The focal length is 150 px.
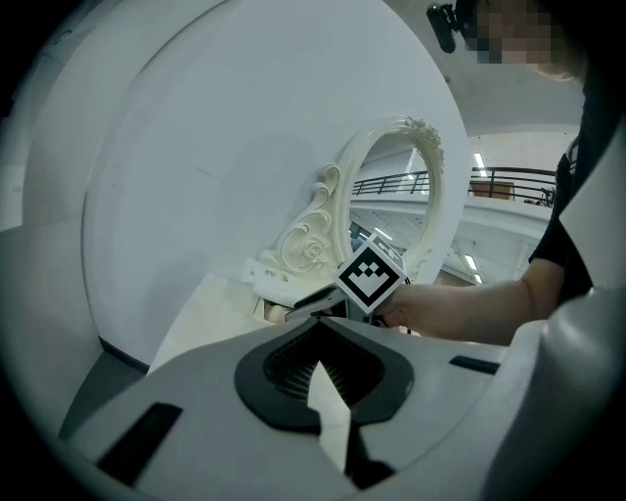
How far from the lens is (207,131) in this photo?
272 millimetres

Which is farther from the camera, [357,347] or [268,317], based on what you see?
[268,317]

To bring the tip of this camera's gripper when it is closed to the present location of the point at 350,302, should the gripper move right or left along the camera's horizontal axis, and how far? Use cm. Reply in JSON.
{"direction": "right", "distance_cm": 3.8}

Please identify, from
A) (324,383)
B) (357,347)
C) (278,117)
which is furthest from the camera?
(278,117)

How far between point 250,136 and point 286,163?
0.120 m

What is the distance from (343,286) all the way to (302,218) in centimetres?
25.6

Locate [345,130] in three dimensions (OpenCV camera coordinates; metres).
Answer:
(0.095, -0.357, 0.374)

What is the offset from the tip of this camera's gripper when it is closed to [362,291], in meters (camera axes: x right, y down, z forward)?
(0.048, -0.003, 0.054)

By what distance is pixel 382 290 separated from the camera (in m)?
0.156

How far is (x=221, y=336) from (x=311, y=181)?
1.372 ft

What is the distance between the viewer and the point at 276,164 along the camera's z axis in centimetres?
35.4

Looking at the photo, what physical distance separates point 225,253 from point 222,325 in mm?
199

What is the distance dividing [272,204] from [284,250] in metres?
0.128

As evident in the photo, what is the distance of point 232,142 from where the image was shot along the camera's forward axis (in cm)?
30.3

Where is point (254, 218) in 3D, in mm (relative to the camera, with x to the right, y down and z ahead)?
(-159, -79, 376)

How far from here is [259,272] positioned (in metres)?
0.329

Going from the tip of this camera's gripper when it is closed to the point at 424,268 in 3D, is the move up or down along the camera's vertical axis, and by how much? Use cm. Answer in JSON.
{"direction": "down", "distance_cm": 5.1}

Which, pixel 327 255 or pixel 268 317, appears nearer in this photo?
pixel 268 317

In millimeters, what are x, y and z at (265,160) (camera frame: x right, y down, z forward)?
(-127, -228, 343)

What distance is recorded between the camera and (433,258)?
0.682m

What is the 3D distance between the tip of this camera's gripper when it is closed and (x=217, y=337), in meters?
0.234

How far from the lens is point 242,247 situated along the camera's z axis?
0.384 m

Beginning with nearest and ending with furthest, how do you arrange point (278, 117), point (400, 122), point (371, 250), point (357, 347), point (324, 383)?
1. point (357, 347)
2. point (371, 250)
3. point (324, 383)
4. point (278, 117)
5. point (400, 122)

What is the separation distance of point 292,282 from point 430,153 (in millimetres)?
753

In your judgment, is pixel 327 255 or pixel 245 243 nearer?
pixel 245 243

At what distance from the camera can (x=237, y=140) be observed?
1.003 ft

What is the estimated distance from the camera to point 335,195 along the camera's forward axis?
38.8 centimetres
